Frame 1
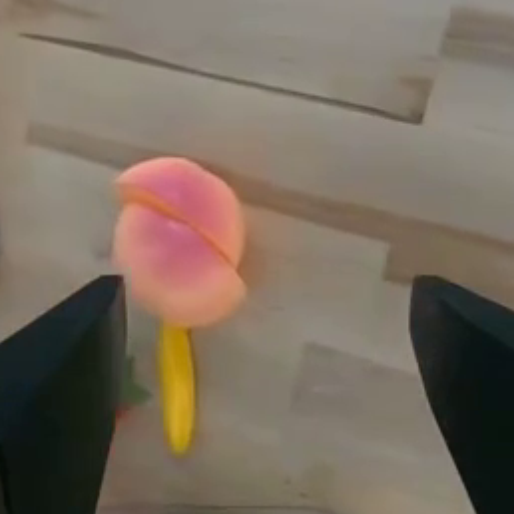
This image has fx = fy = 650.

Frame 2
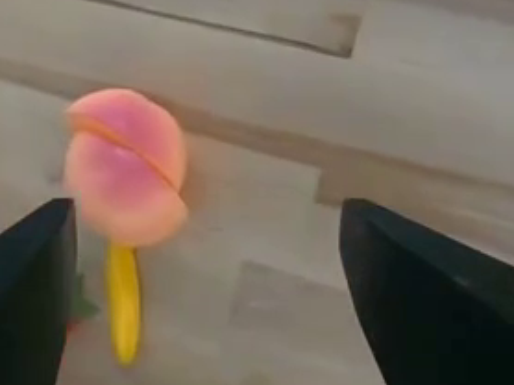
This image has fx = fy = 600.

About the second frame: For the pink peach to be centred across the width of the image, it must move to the right.
